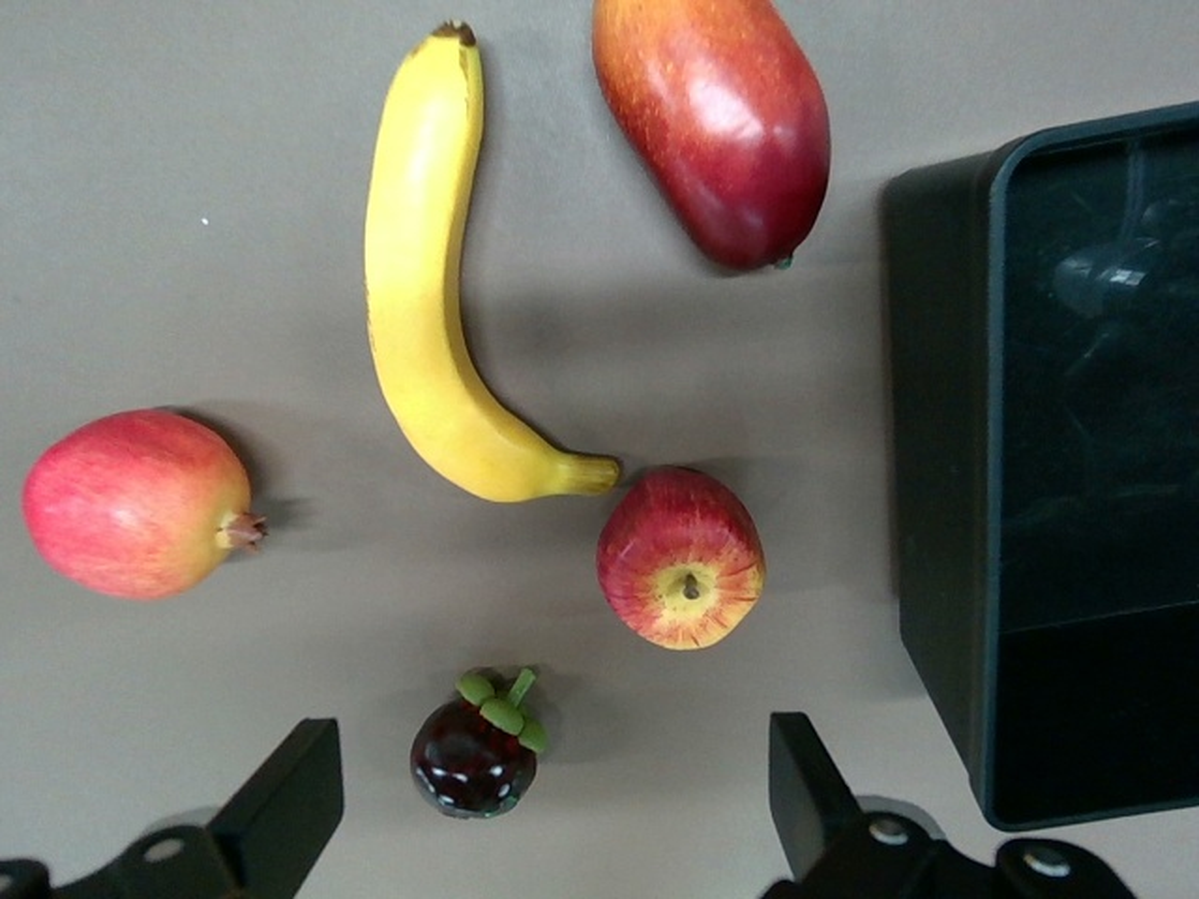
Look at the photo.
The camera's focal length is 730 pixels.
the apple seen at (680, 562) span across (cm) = 6.9
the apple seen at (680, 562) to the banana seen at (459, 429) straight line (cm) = 10.3
